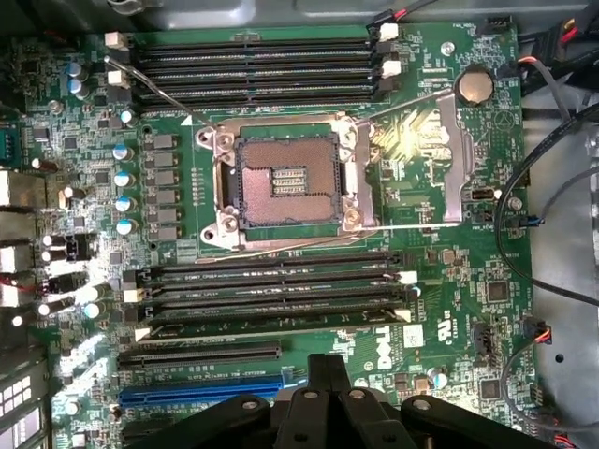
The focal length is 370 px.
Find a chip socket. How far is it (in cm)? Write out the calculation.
Location: (290, 178)
Endpoints: (238, 183), (340, 177)
Size in pixels = √((340 - 238)² + (183 - 177)²) = 102 px
True size ≈ 5.9 cm
Distance from the camera = focal length × true size / size in pixels = 370 × 5.9 / 102 = 21.4 cm
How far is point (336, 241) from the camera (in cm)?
21.4
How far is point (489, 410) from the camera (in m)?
0.220
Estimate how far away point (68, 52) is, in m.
0.209
